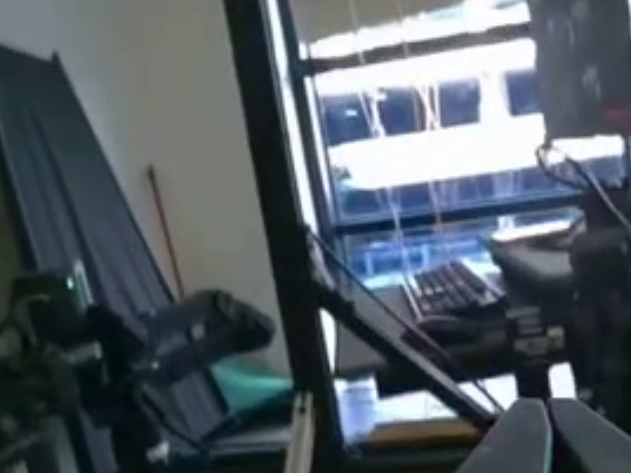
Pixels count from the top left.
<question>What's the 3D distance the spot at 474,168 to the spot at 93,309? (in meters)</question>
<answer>Approximately 3.08 m</answer>
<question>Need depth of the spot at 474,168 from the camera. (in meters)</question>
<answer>Approximately 3.81 m</answer>
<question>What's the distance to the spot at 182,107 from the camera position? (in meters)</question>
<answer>Approximately 3.78 m</answer>
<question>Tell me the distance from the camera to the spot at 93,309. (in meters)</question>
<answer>Approximately 0.94 m</answer>
